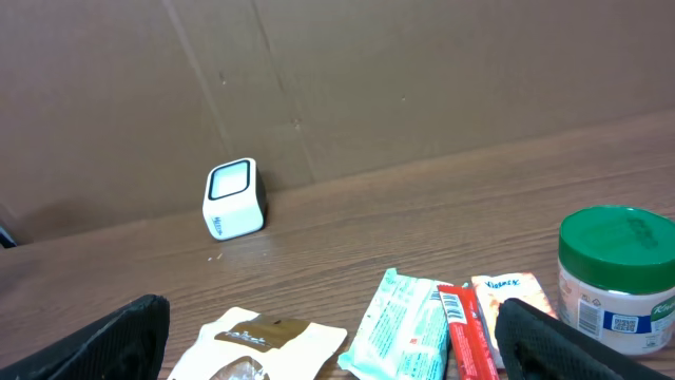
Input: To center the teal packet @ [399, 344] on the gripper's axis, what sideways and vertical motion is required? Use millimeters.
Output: right: 50 mm, then down: 151 mm
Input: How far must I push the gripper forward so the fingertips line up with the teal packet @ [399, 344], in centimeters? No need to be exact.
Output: about 12 cm
